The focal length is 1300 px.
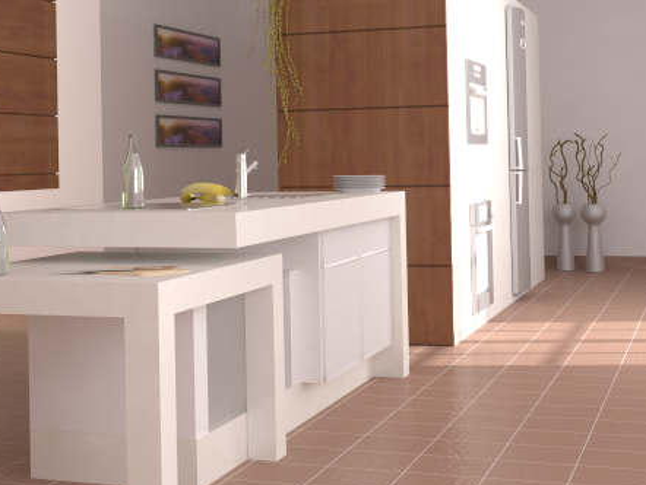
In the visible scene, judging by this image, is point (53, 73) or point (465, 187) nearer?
point (465, 187)

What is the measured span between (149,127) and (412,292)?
12.3ft

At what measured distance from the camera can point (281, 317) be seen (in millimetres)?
4198

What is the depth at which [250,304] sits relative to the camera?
4.14 meters

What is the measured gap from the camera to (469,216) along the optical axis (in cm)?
708

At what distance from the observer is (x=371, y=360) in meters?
5.71

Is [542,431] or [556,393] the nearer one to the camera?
[542,431]

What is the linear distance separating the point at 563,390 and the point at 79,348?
7.51ft

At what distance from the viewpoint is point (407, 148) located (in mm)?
6610

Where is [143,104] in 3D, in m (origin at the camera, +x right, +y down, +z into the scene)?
(-1.34, -1.04, 9.65)

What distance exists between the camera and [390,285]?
5.64 metres

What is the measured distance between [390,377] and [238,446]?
5.56 ft

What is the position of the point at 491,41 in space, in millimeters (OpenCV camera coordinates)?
(1014, -1214, 7882)

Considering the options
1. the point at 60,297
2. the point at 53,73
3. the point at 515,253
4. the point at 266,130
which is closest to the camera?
the point at 60,297

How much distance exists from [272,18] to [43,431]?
3330 mm

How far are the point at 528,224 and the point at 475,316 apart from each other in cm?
176

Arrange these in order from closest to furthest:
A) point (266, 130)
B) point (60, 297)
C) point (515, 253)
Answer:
1. point (60, 297)
2. point (515, 253)
3. point (266, 130)

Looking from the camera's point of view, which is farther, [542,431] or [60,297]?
[542,431]

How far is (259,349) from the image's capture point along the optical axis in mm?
4141

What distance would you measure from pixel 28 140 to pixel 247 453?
358 cm

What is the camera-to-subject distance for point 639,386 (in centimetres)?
548

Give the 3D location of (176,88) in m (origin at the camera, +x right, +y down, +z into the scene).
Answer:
(-1.17, -1.23, 10.23)

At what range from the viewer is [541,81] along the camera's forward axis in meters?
11.1
